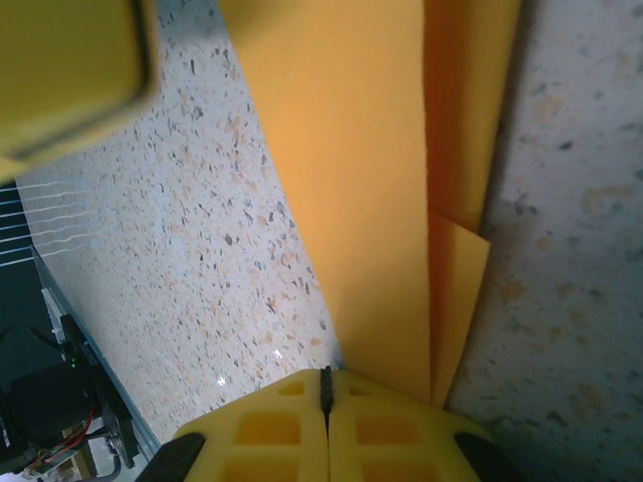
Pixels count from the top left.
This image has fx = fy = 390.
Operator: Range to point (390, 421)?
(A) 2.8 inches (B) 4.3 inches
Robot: A
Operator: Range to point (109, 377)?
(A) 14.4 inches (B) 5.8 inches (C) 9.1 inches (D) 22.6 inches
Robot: A
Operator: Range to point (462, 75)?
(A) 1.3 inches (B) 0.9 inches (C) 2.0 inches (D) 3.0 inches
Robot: C
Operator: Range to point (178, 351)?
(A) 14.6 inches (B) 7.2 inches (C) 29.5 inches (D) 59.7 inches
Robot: B
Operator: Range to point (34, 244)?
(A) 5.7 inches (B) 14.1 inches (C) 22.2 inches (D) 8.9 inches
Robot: C
